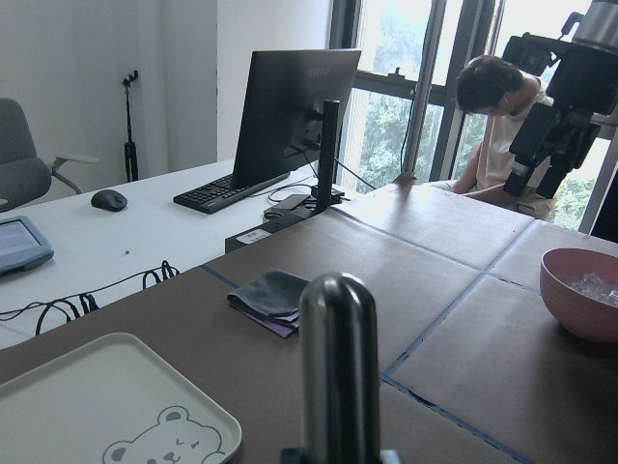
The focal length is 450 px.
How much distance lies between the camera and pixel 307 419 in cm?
11.3

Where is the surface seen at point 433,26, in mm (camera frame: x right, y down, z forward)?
(324, -546, 1178)

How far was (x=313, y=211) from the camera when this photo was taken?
127.6cm

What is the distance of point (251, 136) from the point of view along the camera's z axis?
3.503ft

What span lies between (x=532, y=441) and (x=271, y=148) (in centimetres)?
86.0

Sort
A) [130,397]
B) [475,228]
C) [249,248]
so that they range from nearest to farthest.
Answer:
[130,397], [249,248], [475,228]

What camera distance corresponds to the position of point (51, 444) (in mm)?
479

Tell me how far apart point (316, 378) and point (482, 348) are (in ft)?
2.132

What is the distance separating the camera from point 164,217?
4.155 ft

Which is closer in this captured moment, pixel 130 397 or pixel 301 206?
pixel 130 397

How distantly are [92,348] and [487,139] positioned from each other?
1918 mm

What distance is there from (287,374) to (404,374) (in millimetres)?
162

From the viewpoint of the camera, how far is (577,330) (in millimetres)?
698

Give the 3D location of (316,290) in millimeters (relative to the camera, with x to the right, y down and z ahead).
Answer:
(2, 15, 117)

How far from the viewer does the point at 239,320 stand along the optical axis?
70.3cm

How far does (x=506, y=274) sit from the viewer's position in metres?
0.910

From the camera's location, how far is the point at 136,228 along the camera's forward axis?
3.907ft

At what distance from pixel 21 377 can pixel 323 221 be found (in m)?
0.681

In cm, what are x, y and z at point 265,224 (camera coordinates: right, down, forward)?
(-10.9, -2.4, 110.7)

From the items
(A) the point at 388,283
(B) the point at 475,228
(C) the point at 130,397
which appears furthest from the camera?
(B) the point at 475,228

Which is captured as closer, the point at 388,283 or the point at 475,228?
the point at 388,283

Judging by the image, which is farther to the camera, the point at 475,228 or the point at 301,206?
the point at 301,206

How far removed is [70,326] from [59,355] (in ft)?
0.209
